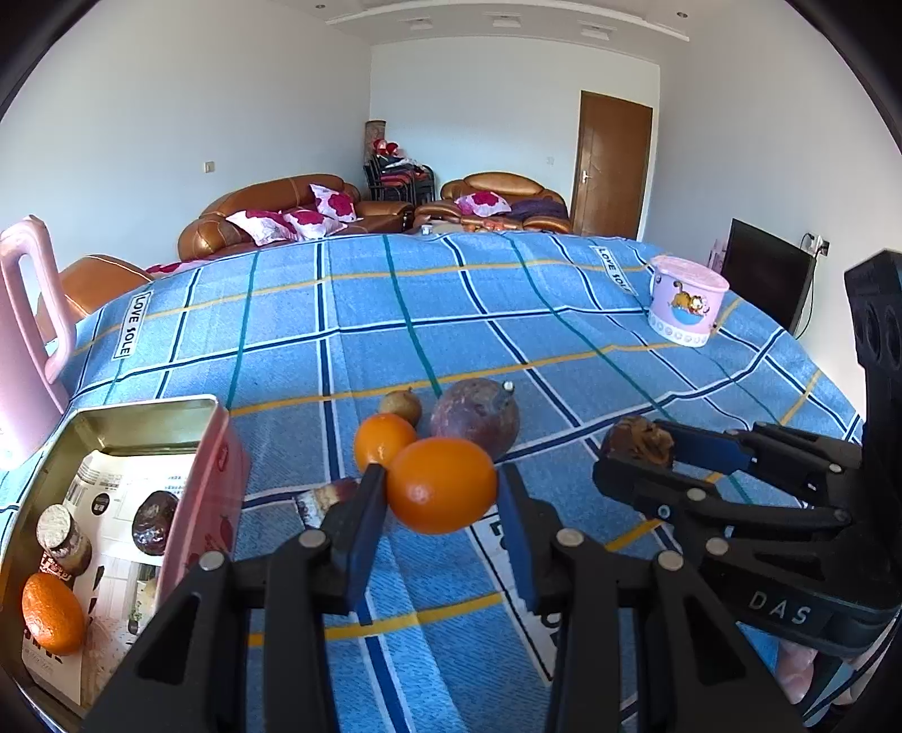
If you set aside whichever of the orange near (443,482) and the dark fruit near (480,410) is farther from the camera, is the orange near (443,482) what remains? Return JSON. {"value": "yes"}
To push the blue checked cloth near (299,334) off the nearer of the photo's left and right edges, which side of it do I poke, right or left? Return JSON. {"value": "right"}
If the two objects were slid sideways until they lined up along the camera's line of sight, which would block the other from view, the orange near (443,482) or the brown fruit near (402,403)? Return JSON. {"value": "the orange"}
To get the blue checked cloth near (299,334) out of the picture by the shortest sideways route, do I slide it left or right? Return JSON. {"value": "left"}
